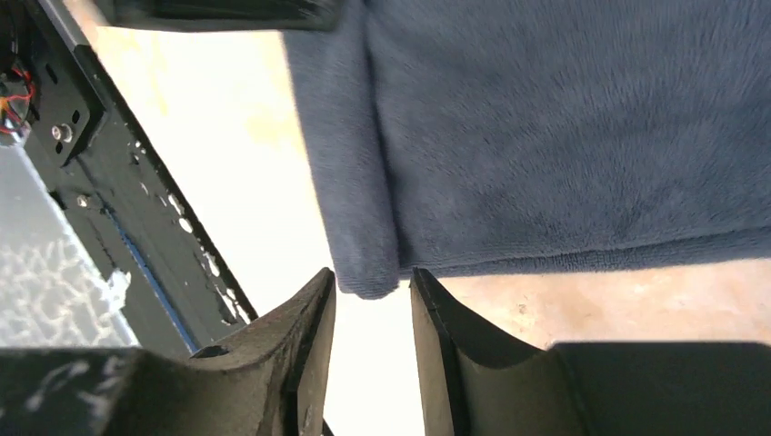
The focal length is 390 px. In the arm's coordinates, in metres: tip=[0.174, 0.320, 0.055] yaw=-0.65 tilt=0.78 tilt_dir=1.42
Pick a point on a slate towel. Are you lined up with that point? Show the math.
Slate towel: at (536, 132)
Spot straight below the gripper: (410, 251)
Offset right in the image: about 0.050 m
Offset up in the image: about 0.053 m
Image right, in the arm's axes = (cos(yaw), sin(yaw)) = (cos(-0.65), sin(-0.65)) = (0.796, -0.605)
Image up, in the arm's axes = (-sin(yaw), cos(yaw)) = (0.605, 0.796)
Move = offset right * image right + offset up * image up = 0.050 * (0.796, -0.605) + 0.053 * (0.605, 0.796) = (0.072, 0.012) m
Goal = tip + move = (0.174, 0.320) + (0.072, 0.012) = (0.246, 0.332) m
Length of the move = sqrt(0.072^2 + 0.012^2) = 0.073 m
Lined up (within 0.02 m)? 0.073 >= 0.02, so no
